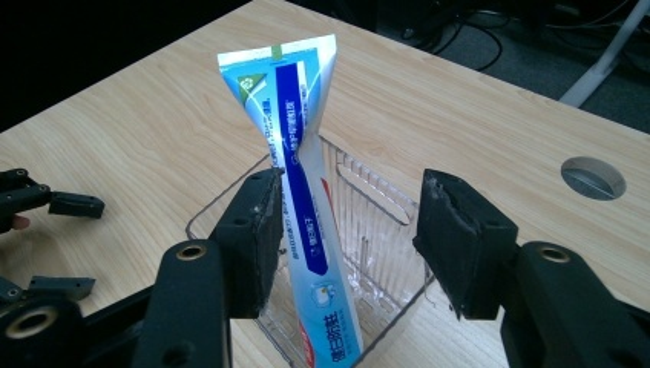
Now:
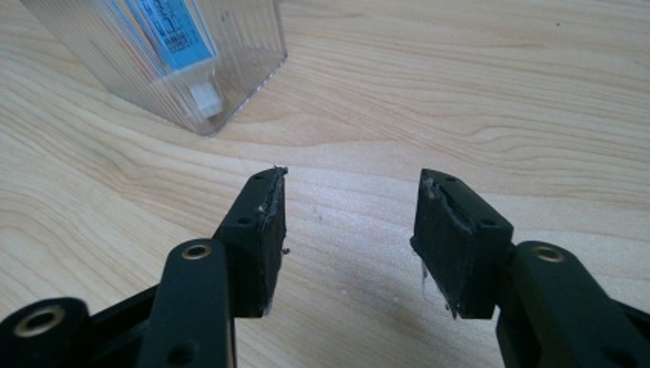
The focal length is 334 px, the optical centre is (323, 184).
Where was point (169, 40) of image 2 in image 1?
out of view
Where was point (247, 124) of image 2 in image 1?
out of view
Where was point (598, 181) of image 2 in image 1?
out of view
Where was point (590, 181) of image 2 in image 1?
out of view
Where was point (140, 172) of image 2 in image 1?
out of view
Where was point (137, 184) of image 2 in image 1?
out of view
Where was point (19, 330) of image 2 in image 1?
on the gripper
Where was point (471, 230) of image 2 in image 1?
on the gripper
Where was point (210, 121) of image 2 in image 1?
out of view
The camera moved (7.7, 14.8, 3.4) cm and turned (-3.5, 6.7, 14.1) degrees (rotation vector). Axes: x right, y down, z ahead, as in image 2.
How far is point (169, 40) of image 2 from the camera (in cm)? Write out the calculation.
Same point in image 1: out of view, so can't triangulate
Depth by eye ≈ 13.8 cm
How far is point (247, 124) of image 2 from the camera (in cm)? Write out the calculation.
Same point in image 1: out of view, so can't triangulate
Depth by eye ≈ 18.7 cm
